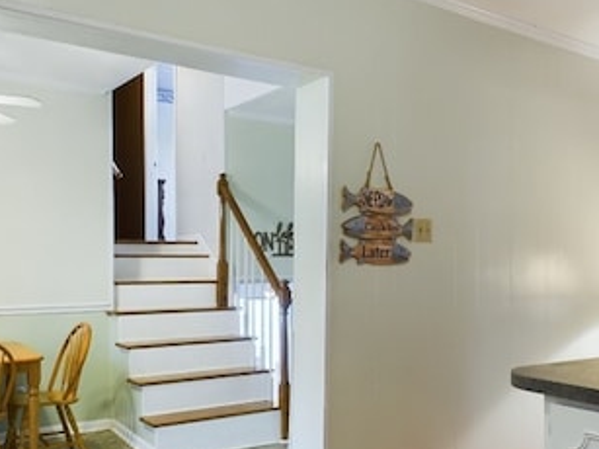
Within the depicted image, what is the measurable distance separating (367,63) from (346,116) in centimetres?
28

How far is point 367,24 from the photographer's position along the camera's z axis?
298 centimetres

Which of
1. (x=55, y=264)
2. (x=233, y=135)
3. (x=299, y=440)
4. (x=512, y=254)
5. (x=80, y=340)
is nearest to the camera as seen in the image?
(x=299, y=440)

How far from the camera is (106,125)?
507 centimetres

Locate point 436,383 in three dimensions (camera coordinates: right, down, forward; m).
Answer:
(0.67, 0.78, 3.10)

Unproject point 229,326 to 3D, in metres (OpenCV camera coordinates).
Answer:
(-0.52, 0.78, 4.95)

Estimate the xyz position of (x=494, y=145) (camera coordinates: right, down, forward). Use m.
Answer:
(1.03, -0.41, 3.37)

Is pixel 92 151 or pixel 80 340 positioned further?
pixel 92 151

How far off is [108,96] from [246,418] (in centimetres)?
257

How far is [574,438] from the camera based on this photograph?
1.59m

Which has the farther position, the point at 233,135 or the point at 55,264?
the point at 233,135

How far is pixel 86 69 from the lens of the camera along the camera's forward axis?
14.5 feet

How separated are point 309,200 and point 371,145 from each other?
382 mm

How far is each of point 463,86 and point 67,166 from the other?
3.00 metres

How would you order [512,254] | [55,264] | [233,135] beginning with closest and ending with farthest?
[512,254] < [55,264] < [233,135]

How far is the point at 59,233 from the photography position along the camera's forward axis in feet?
15.9

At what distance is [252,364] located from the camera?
15.7 feet

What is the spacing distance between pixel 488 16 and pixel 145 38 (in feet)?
5.97

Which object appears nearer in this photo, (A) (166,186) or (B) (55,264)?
(B) (55,264)

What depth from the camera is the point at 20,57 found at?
4226 mm

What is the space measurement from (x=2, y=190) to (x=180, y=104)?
7.85ft

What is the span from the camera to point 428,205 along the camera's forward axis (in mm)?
3116

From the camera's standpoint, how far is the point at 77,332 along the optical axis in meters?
4.11
